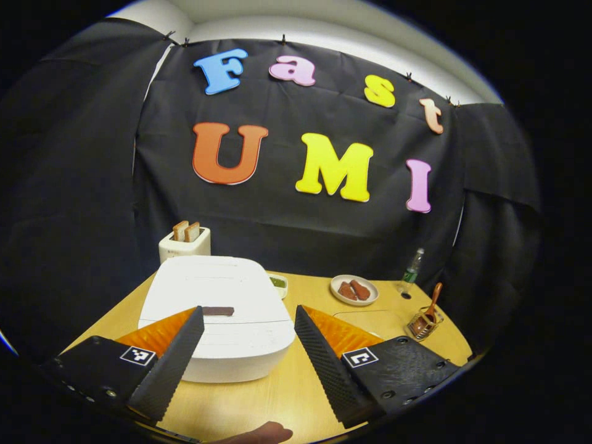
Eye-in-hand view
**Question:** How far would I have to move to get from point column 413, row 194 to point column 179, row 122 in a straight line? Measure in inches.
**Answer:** 43.4

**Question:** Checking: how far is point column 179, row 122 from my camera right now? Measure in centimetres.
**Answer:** 63.2

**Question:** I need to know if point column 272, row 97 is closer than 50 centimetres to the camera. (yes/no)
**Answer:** No.

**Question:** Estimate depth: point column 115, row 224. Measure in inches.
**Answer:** 21.3

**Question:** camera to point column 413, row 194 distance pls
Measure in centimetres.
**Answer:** 80.8

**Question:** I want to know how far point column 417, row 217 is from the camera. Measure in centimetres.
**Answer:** 84.4

